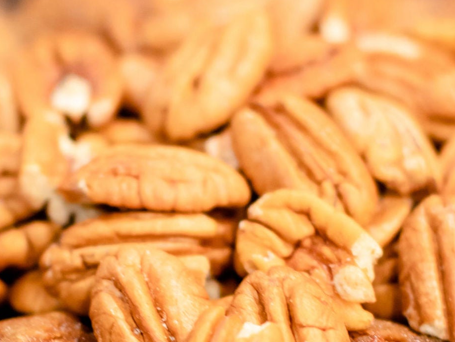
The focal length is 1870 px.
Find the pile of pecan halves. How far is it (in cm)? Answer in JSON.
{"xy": [243, 197], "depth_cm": 35.7}
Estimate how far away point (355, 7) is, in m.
0.414
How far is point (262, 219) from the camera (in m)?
0.347
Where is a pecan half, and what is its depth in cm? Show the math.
Location: (159, 181)
Edges: (72, 176), (249, 186)
Span in the image = √((249 − 72)² + (186 − 176)²) = 177 px
Actual span ≈ 3.3 cm
Depth = focal length × actual span / span in the image = 1870 × 3.3 / 177 = 34.9 cm
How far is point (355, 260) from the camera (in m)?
0.343
